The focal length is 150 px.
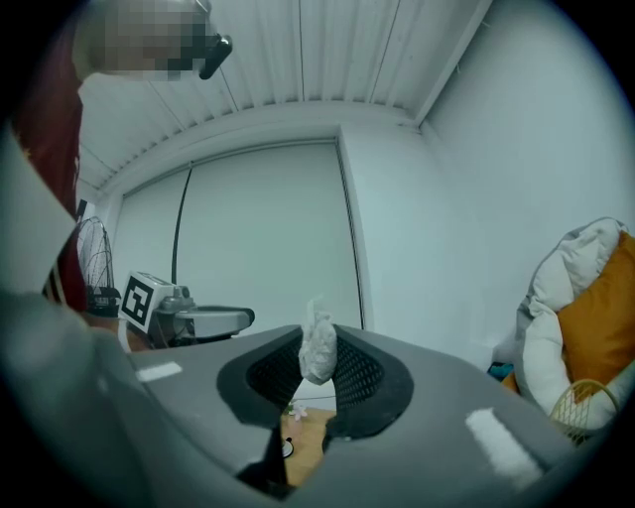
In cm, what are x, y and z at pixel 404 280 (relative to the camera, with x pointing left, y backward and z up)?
(-58.2, -94.5, -19.6)

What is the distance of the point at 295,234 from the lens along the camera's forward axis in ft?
3.893

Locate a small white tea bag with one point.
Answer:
(318, 350)

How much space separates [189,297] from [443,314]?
140.2 centimetres

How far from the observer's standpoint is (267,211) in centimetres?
121.9

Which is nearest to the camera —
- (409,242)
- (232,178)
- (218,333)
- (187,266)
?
(218,333)

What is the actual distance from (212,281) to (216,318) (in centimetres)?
123.5

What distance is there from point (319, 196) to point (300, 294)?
0.826 m

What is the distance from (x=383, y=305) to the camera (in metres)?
0.914

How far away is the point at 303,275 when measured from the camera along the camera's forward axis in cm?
112.9

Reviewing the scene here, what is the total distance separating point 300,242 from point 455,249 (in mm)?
1297

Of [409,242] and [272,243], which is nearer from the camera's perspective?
[409,242]

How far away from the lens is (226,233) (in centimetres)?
117.8

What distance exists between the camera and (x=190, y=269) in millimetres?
1115

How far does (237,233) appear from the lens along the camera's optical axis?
1.179 metres

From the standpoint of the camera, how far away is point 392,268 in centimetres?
96.0

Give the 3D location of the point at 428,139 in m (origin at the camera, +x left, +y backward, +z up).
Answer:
(-1.165, -1.173, 1.213)
